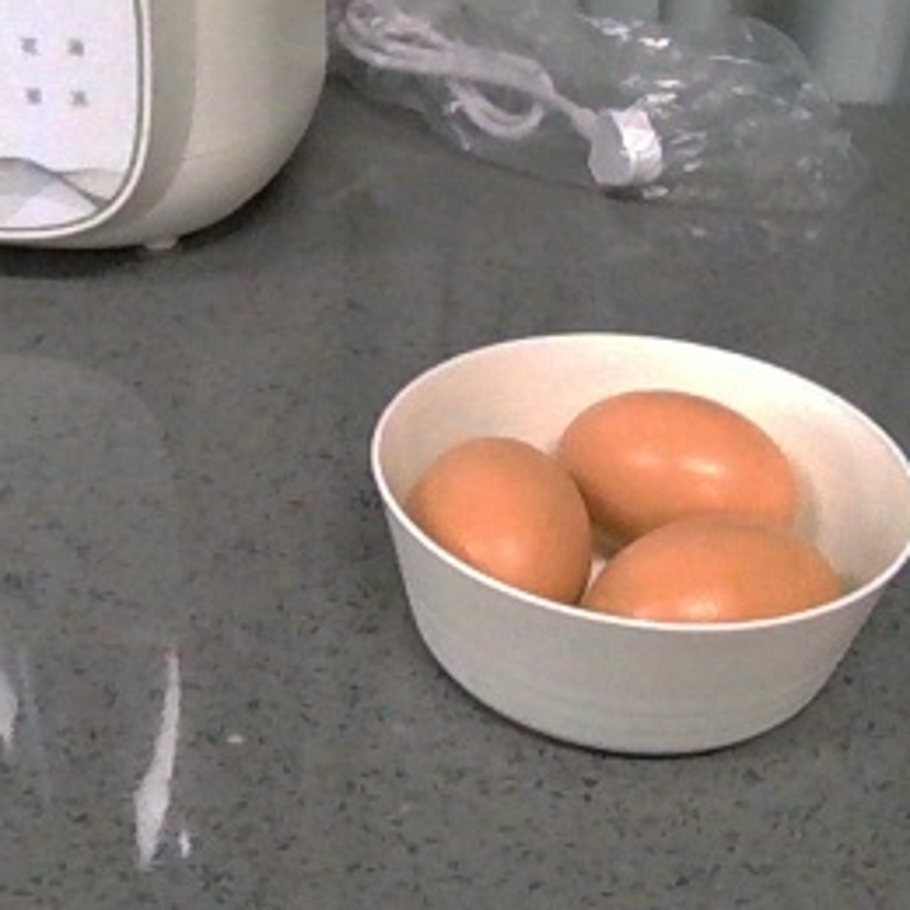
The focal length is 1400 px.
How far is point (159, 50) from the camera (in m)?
0.438
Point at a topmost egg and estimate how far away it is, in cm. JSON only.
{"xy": [656, 460], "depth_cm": 32.6}
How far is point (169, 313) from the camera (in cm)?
47.4
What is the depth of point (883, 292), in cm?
49.6
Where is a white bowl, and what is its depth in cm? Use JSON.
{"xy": [624, 687], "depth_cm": 27.2}
